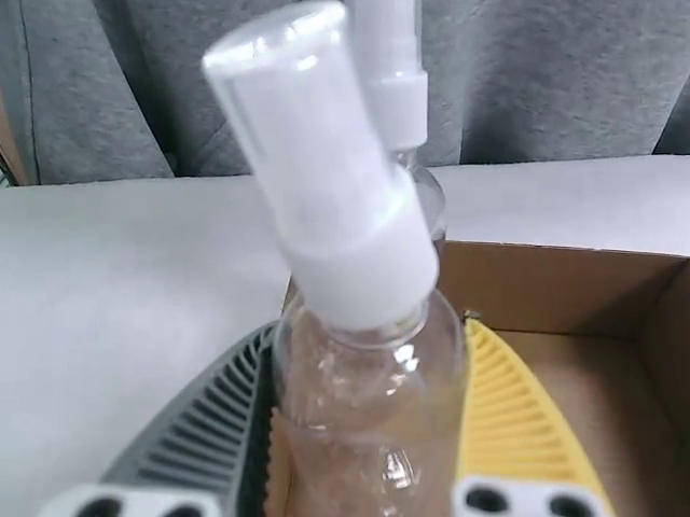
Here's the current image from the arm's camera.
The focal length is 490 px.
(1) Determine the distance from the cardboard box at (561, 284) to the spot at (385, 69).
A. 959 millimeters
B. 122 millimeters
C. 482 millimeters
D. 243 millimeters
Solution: B
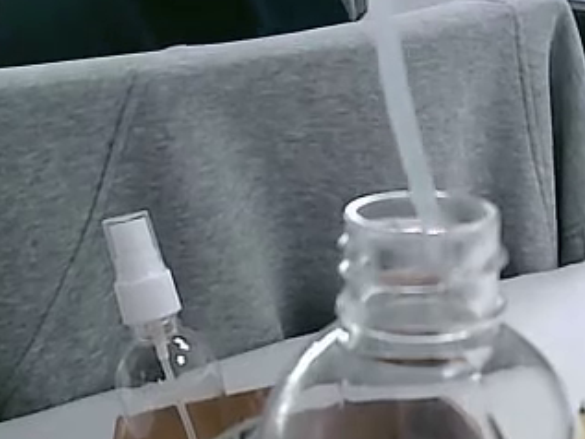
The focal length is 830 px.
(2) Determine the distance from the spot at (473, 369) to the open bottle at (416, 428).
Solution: 10 millimeters
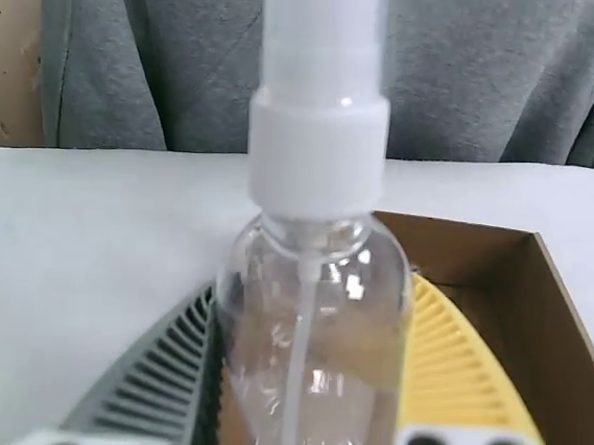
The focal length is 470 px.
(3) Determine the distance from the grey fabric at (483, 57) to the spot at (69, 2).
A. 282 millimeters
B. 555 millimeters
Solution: A
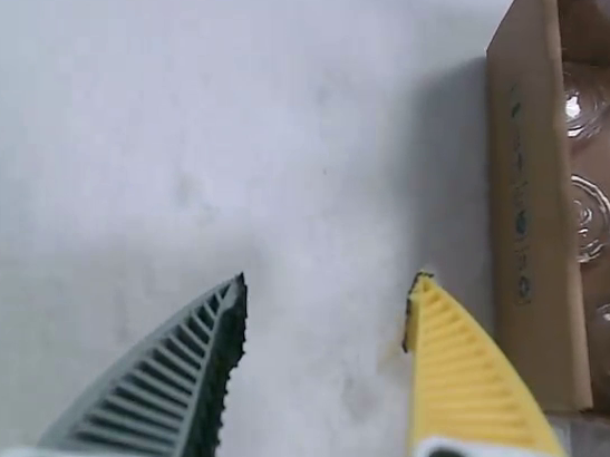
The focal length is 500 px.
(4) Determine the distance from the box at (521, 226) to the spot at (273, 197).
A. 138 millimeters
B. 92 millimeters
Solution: B
